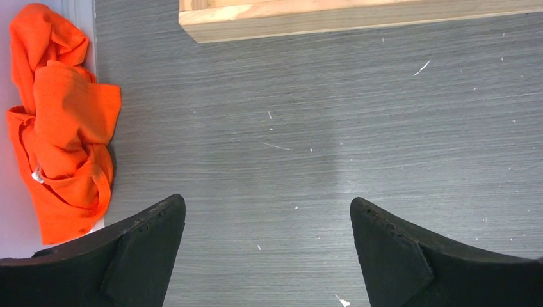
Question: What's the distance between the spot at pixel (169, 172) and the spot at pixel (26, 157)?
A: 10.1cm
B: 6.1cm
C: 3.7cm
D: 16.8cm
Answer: D

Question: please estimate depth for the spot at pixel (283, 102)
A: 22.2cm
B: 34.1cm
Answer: B

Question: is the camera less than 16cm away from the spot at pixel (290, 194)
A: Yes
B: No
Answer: B

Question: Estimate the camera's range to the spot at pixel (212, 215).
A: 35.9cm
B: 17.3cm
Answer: A

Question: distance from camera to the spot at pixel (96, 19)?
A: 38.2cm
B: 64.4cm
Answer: A

